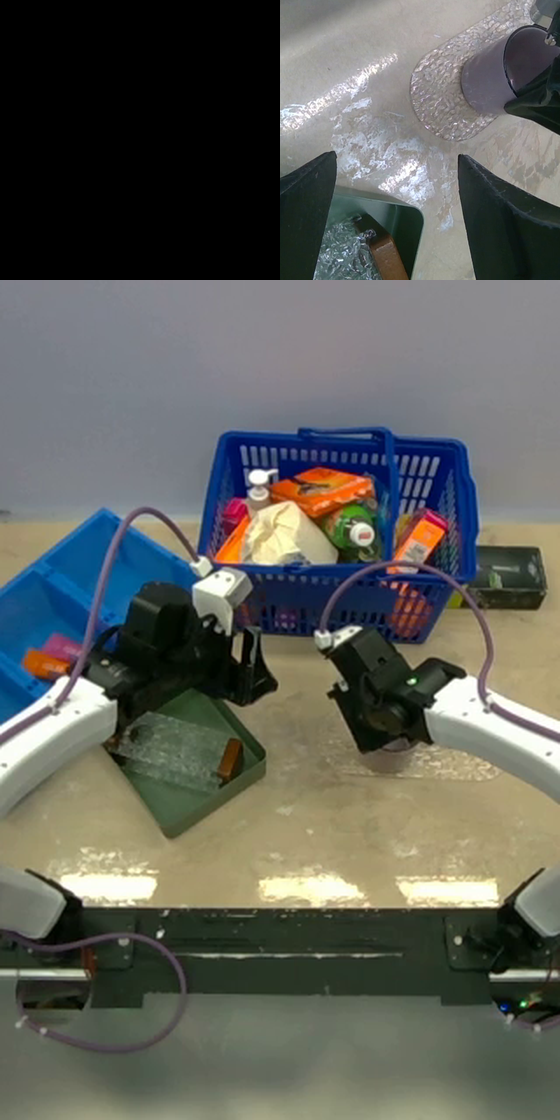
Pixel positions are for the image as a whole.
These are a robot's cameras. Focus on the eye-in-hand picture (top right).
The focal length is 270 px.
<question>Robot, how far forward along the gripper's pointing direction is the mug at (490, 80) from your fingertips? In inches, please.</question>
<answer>The along-axis distance from the fingertips to the mug at (490, 80) works out to 5.3 inches.</answer>
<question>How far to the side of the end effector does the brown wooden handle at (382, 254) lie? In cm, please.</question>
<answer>In the left-right direction, the brown wooden handle at (382, 254) is displaced from the claw by 1.4 centimetres left.</answer>
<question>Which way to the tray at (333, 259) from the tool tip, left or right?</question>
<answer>With respect to the fingers, the tray at (333, 259) is located on the left.</answer>
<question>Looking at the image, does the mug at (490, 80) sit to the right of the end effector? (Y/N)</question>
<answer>Y</answer>
